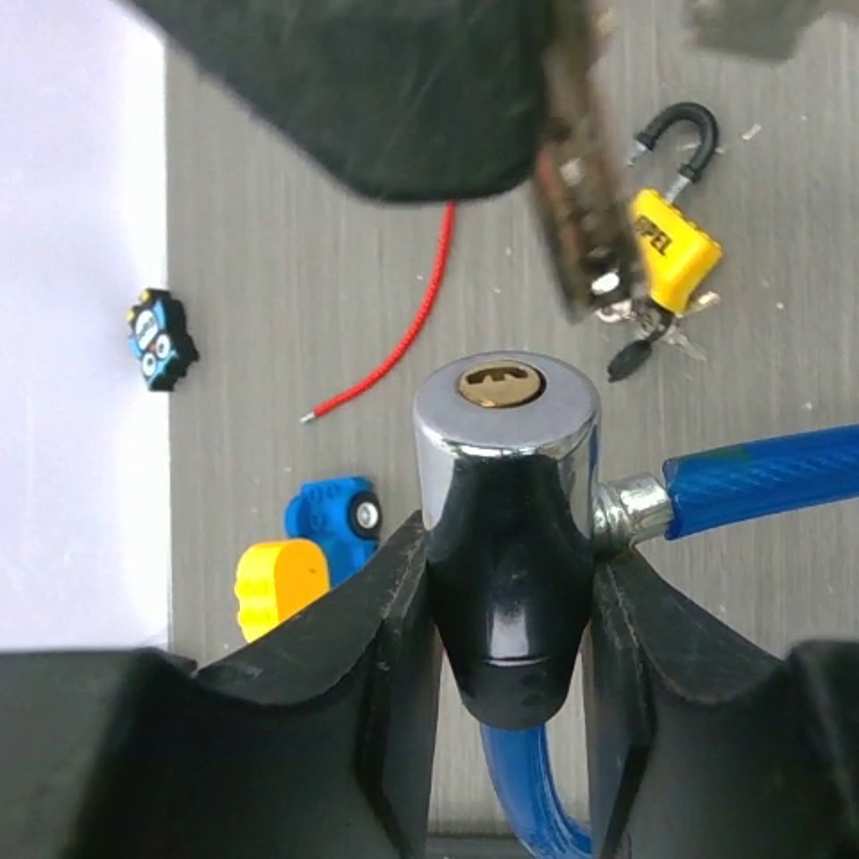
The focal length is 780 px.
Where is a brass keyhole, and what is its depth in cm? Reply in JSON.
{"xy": [498, 383], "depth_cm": 10.2}
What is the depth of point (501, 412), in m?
0.097
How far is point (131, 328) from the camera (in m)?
0.600
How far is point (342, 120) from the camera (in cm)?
4.6
